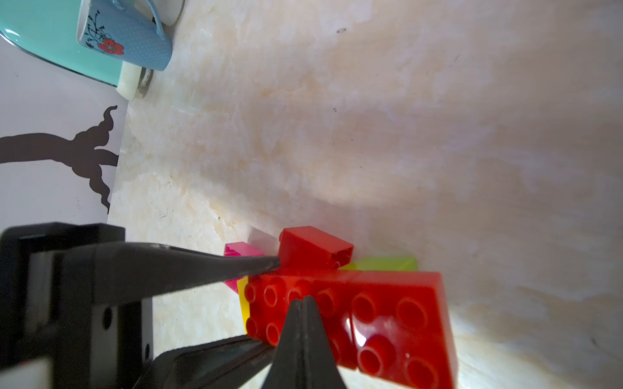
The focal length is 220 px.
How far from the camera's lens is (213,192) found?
25.9cm

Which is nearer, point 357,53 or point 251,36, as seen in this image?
point 357,53

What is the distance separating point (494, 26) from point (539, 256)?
110 millimetres

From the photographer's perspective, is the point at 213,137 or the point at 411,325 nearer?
the point at 411,325

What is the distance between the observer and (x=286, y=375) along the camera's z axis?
0.058m

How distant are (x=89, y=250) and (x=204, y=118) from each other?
0.762 ft

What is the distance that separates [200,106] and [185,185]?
0.102 m

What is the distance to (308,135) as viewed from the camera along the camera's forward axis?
18.3 centimetres

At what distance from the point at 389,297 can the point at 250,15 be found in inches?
11.32

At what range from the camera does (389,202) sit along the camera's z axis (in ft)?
0.456

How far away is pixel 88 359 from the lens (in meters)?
0.078

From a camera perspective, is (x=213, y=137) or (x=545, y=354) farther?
(x=213, y=137)

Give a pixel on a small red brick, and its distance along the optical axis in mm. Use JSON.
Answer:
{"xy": [313, 247], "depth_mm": 134}

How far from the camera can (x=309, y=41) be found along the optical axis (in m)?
0.190

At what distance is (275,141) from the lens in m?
0.205

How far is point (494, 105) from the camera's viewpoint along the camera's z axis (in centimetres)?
11.2

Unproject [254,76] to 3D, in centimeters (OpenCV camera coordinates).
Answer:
(-5.1, -11.0, 23.2)

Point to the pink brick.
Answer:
(241,250)

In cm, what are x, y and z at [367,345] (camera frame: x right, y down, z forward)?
(2.4, 5.5, 8.1)
